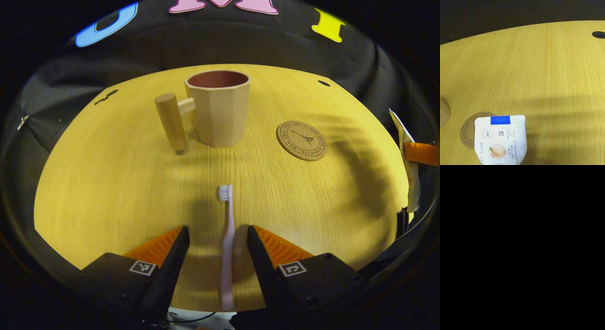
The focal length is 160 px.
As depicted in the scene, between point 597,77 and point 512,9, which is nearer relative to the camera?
point 597,77

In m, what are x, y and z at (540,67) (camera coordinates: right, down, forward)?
(0.045, -0.041, 0.385)

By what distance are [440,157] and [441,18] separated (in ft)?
1.98

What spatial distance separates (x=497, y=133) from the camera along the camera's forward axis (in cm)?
12.8

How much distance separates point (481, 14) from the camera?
0.56 meters

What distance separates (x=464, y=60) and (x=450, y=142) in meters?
0.34

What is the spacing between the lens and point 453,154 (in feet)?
0.83

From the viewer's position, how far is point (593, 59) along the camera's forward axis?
1.186 feet

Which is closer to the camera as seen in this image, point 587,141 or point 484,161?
point 484,161

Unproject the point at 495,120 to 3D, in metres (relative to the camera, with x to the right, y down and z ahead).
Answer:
(-0.024, 0.039, 0.136)

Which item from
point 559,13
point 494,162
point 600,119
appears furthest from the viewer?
point 559,13

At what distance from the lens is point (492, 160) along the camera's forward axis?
4.49 inches

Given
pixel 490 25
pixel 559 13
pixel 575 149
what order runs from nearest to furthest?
pixel 575 149, pixel 559 13, pixel 490 25

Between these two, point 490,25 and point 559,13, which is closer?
point 559,13

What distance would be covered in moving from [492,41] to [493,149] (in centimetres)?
51.9

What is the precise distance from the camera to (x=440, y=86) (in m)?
0.44

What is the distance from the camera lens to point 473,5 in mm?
513

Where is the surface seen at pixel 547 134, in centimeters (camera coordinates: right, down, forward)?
(4.4, 9.7, 24.7)

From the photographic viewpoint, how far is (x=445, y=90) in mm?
419

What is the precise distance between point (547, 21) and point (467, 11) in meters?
0.32

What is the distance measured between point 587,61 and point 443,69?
47.2 centimetres

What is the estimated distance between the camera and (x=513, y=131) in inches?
5.15

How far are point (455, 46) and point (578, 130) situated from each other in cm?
62.7
